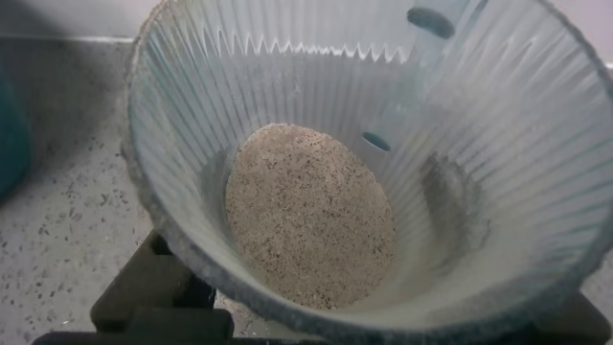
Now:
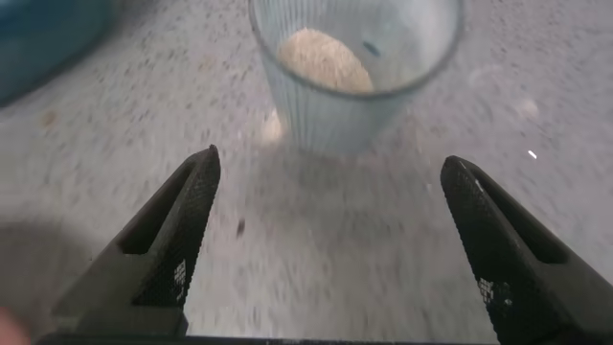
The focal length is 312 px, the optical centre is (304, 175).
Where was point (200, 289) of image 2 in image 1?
out of view
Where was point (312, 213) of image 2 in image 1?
out of view
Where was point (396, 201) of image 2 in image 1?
out of view
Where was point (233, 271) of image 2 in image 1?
out of view
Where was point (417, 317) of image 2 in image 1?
out of view
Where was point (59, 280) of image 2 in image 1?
out of view
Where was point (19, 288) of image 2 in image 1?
out of view
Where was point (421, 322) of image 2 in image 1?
out of view
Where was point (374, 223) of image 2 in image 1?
out of view
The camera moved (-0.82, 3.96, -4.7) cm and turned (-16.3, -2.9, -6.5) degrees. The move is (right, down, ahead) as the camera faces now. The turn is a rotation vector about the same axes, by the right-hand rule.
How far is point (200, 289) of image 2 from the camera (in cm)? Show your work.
Same point in image 1: out of view, so can't triangulate
Depth ≈ 19.7 cm
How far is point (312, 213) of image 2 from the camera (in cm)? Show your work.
Same point in image 1: out of view, so can't triangulate
Depth ≈ 20.9 cm
